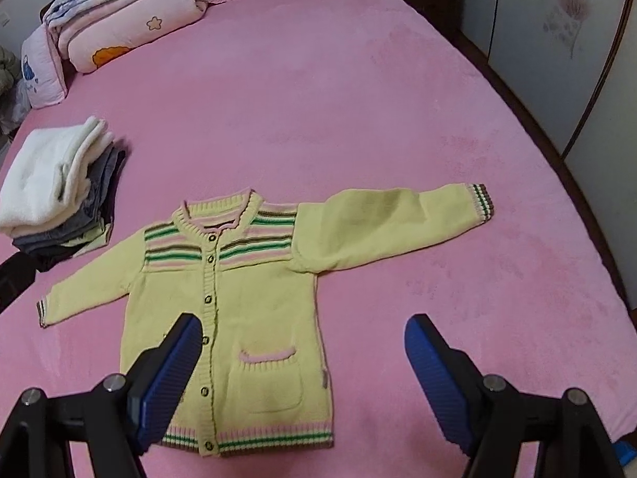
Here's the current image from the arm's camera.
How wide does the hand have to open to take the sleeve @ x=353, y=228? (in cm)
roughly 8.9 centimeters
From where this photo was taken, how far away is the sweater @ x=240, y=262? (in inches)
roughly 17.7 inches
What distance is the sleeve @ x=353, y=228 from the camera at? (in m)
roughly 0.422 meters
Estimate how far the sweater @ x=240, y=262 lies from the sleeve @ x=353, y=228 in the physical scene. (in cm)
roughly 16.6 centimeters
